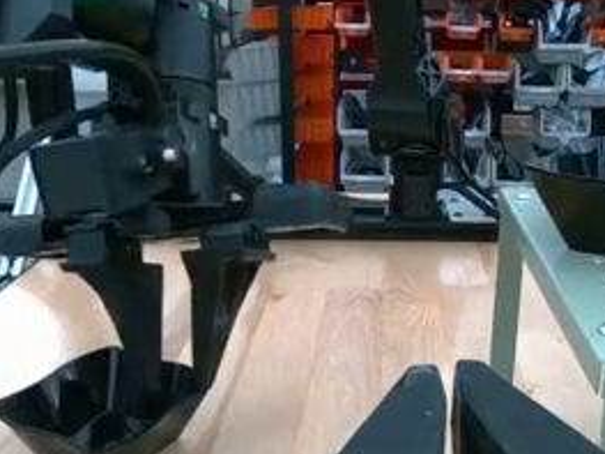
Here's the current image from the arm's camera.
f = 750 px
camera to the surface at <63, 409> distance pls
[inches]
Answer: 16.3 in
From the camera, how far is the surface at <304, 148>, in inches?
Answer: 110.5 in
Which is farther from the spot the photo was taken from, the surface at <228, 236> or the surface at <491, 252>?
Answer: the surface at <491, 252>
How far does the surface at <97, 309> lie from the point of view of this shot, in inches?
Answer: 24.0 in
